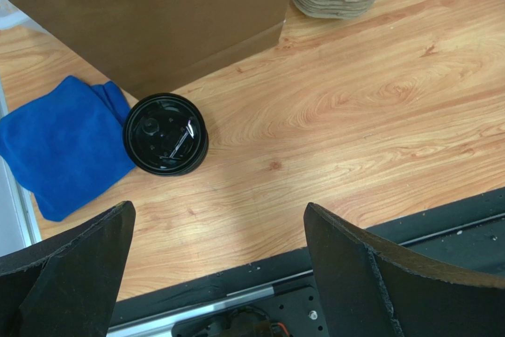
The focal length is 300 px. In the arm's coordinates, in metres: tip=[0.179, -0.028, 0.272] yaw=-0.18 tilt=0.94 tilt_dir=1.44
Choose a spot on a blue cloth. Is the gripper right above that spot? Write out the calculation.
Blue cloth: at (57, 138)
Going straight down, the gripper lands at: (231, 198)
Offset right in the image ≈ -0.229 m
Offset up in the image ≈ 0.076 m
Image right, in the arm's axes = (cos(yaw), sin(yaw)) = (cos(-0.18), sin(-0.18)) = (0.984, -0.179)
Image up, in the arm's axes = (-sin(yaw), cos(yaw)) = (0.179, 0.984)
Move = offset right * image right + offset up * image up = -0.229 * (0.984, -0.179) + 0.076 * (0.179, 0.984) = (-0.212, 0.116) m
New position = tip + move = (0.179, -0.028) + (-0.212, 0.116) = (-0.033, 0.088) m
Distance to move = sqrt((-0.212)^2 + 0.116^2) = 0.242 m
Lined up (within 0.02 m)? 0.242 >= 0.02, so no
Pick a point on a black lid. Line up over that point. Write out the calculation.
Black lid: at (165, 134)
Going straight down, the gripper lands at: (231, 198)
Offset right in the image ≈ -0.074 m
Offset up in the image ≈ 0.074 m
Image right, in the arm's axes = (cos(yaw), sin(yaw)) = (cos(-0.18), sin(-0.18)) = (0.984, -0.179)
Image up, in the arm's axes = (-sin(yaw), cos(yaw)) = (0.179, 0.984)
Move = offset right * image right + offset up * image up = -0.074 * (0.984, -0.179) + 0.074 * (0.179, 0.984) = (-0.060, 0.086) m
New position = tip + move = (0.179, -0.028) + (-0.060, 0.086) = (0.119, 0.058) m
Distance to move = sqrt((-0.060)^2 + 0.086^2) = 0.105 m
Lined up before moving (within 0.02 m)? 0.105 >= 0.02, so no
